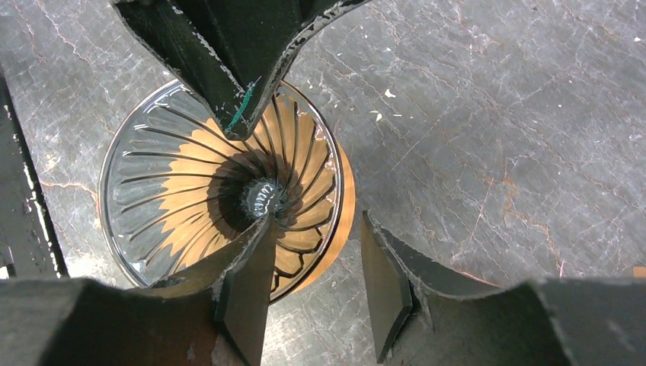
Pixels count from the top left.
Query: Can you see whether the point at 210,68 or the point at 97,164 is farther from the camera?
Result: The point at 97,164.
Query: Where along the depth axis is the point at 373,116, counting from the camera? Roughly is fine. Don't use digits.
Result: Thirty-one centimetres.
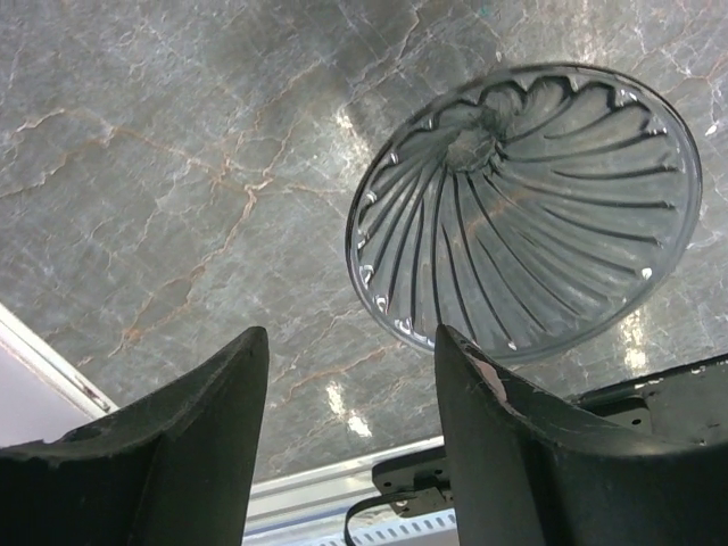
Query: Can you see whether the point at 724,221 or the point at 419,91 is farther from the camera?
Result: The point at 724,221.
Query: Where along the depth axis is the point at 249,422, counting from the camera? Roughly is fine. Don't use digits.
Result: Twelve centimetres.
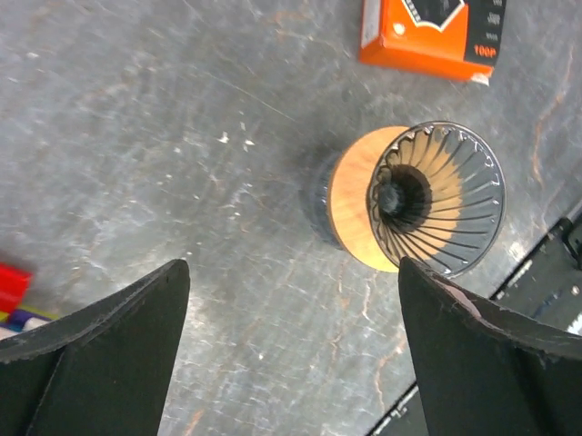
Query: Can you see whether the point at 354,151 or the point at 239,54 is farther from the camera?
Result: The point at 239,54.
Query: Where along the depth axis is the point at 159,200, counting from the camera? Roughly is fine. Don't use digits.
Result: Thirty-eight centimetres.
